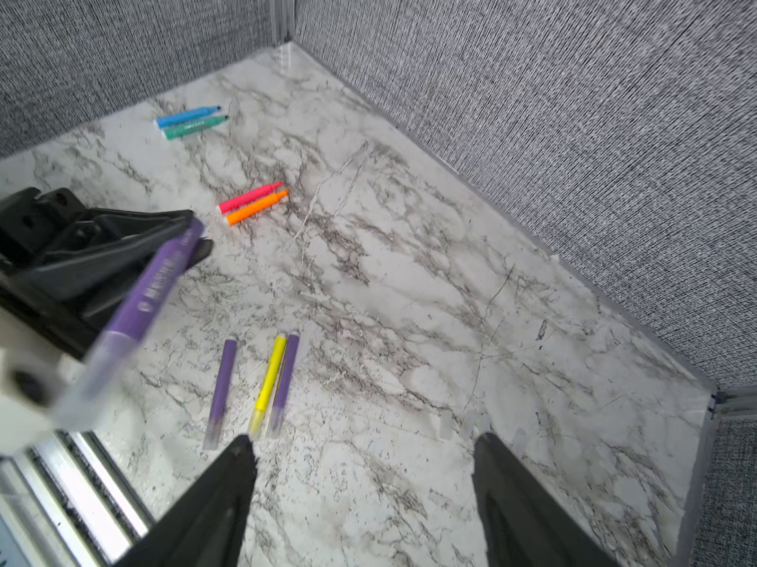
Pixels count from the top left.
(1) What's the distance from the claw tips to the short purple pen at 223,384 in centimeters?
Solution: 37.8 centimeters
(2) Compute the distance from the fingertips to the yellow pen at 276,357. Report lengths in centimeters.
Solution: 37.1 centimeters
